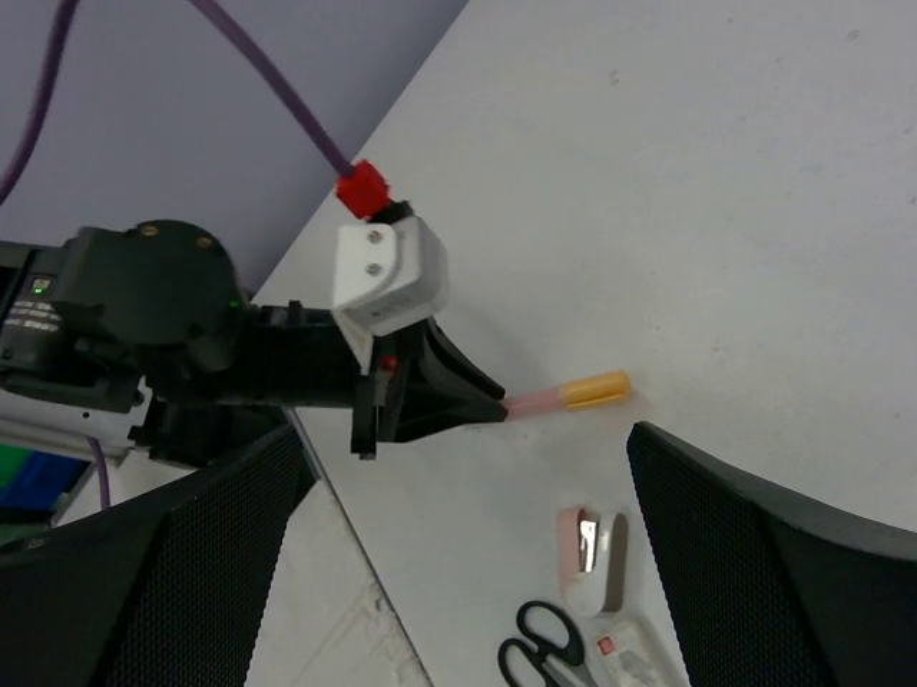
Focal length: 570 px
(1) fingertips to the orange highlighter, forward component along the tool axis only, in cm? Leave out the unit.
Solution: 13.6
(2) Which way is the orange highlighter from the gripper, left or right?
Solution: right
(3) If you want to line up with the scissors, is it a left or a right move?
Solution: right
